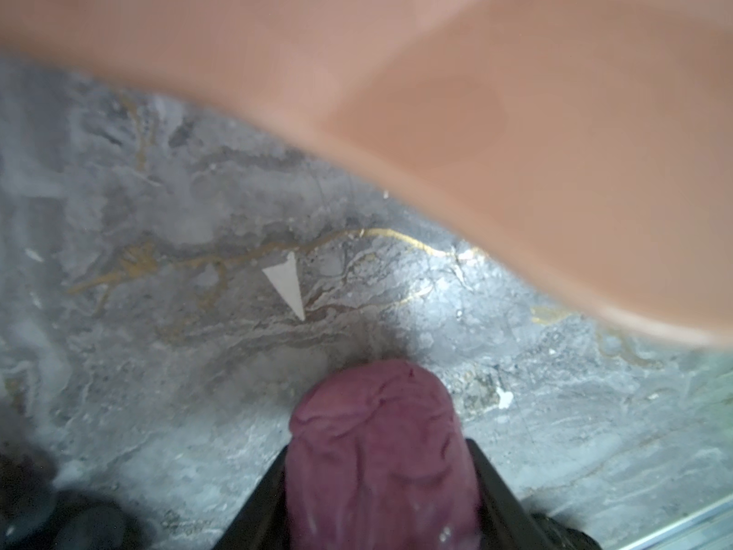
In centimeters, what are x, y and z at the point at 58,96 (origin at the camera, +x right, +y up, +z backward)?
(-6.7, 3.7, -7.1)

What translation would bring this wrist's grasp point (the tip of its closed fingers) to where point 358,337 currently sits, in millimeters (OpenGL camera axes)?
(-5, 34, -9)

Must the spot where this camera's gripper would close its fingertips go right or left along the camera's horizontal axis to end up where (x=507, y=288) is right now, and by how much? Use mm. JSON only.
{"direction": "right", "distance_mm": 45}

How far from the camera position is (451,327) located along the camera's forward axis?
105mm

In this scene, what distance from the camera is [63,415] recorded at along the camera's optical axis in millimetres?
97

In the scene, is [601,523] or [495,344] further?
[601,523]

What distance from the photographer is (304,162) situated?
0.082 meters

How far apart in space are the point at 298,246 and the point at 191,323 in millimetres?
38

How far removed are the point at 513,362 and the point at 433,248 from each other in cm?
5.6

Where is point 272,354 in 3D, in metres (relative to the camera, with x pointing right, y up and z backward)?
(-0.030, -0.024, -0.099)

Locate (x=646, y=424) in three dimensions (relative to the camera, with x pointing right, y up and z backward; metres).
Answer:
(0.132, -0.066, -0.139)

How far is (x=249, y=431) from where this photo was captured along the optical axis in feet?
0.357

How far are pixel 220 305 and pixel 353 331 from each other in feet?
0.132

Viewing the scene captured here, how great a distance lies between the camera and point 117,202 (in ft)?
0.261

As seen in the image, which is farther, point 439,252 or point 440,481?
point 439,252

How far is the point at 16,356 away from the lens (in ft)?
0.293

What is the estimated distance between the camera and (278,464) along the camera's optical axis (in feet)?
0.273

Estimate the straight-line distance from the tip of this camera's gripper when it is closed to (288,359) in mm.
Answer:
40

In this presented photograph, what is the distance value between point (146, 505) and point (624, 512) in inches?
9.25

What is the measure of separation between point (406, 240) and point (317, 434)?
55 millimetres

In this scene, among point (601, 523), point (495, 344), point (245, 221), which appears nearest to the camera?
point (245, 221)

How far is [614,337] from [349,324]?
4.13 inches

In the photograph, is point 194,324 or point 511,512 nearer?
point 511,512

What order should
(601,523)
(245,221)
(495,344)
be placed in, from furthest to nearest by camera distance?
(601,523)
(495,344)
(245,221)

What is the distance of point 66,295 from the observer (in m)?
0.085

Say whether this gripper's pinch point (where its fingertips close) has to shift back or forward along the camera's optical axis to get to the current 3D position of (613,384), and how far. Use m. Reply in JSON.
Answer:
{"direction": "forward", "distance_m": 0.033}

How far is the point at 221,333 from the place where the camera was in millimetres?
95
